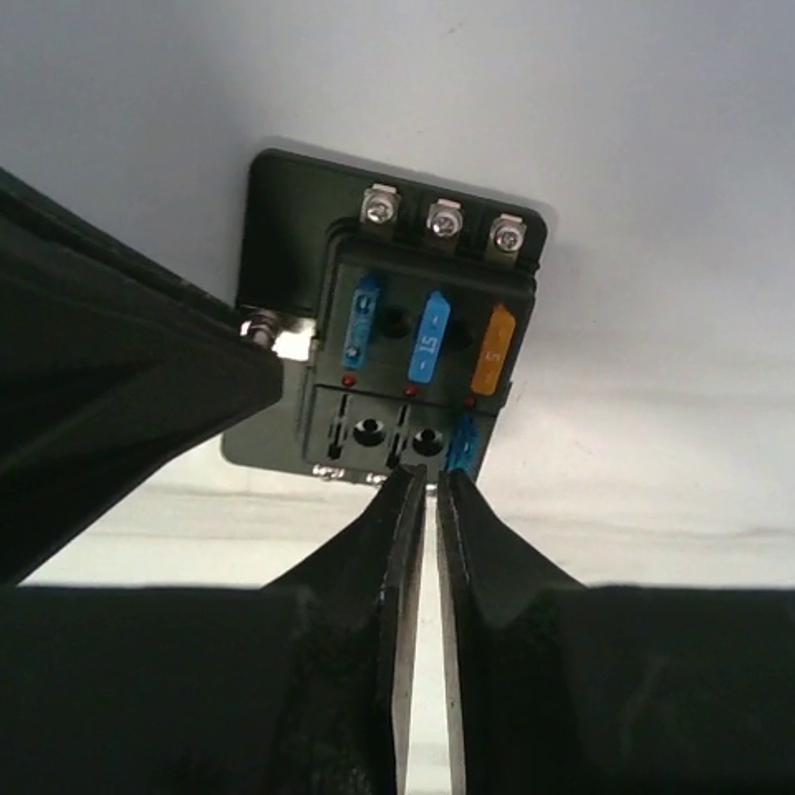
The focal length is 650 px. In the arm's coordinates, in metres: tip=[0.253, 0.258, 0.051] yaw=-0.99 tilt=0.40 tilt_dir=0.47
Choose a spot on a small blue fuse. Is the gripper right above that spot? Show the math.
Small blue fuse: at (434, 315)
Spot straight below the gripper: (417, 442)
Gap right in the image ~ 0.005 m
Gap up in the image ~ 0.036 m
Image right, in the arm's axes = (cos(yaw), sin(yaw)) = (cos(-0.99), sin(-0.99)) = (0.549, -0.836)
Image up, in the arm's axes = (-sin(yaw), cos(yaw)) = (0.836, 0.549)
Move = gap right * image right + gap up * image up = 0.005 * (0.549, -0.836) + 0.036 * (0.836, 0.549) = (0.033, 0.016) m
Goal = tip + move = (0.253, 0.258) + (0.033, 0.016) = (0.286, 0.274) m
Distance to move = sqrt(0.033**2 + 0.016**2) = 0.037 m
Lined up (within 0.02 m)? 0.037 >= 0.02, so no
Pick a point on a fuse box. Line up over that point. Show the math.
Fuse box: at (398, 280)
Spot straight below the gripper: (417, 442)
Gap right in the image ~ -0.002 m
Gap up in the image ~ 0.042 m
Image right, in the arm's axes = (cos(yaw), sin(yaw)) = (cos(-0.99), sin(-0.99)) = (0.549, -0.836)
Image up, in the arm's axes = (-sin(yaw), cos(yaw)) = (0.836, 0.549)
Move = gap right * image right + gap up * image up = -0.002 * (0.549, -0.836) + 0.042 * (0.836, 0.549) = (0.034, 0.025) m
Goal = tip + move = (0.253, 0.258) + (0.034, 0.025) = (0.287, 0.283) m
Distance to move = sqrt(0.034**2 + 0.025**2) = 0.042 m
Lined up before moving (within 0.02 m)? 0.042 >= 0.02, so no
